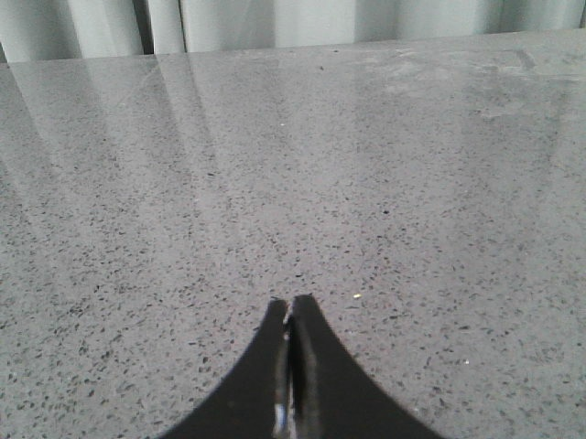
Input: Distance of the spot at (x=179, y=400) from the lens? Tell me briefly.
Output: Looks like 169 mm.
Input: Which is closest to the camera between the spot at (x=354, y=194) and the spot at (x=313, y=422)? Tell me briefly.
Output: The spot at (x=313, y=422), it seems.
Input: Which is nearest the camera out of the spot at (x=222, y=275) and the spot at (x=24, y=211)? Tell me briefly.
Output: It looks like the spot at (x=222, y=275) is nearer.
Input: Please estimate how far the spot at (x=524, y=151) lies from the spot at (x=354, y=194). Tell me briefly.
Output: Just about 130 mm.
Input: Estimate the camera's range to the spot at (x=237, y=45). Tell me briefly.
Output: Approximately 633 mm.
Input: Under 670 mm from the camera, the spot at (x=524, y=151)? Reply YES or NO.
Output: YES
Input: Give the 3D distance separating the spot at (x=222, y=275) and the spot at (x=179, y=400). Tell me briefly.
Output: Roughly 68 mm.
Input: What is the direct line distance between the spot at (x=313, y=422) and the spot at (x=24, y=211)? Tell me briefly.
Output: Roughly 286 mm.
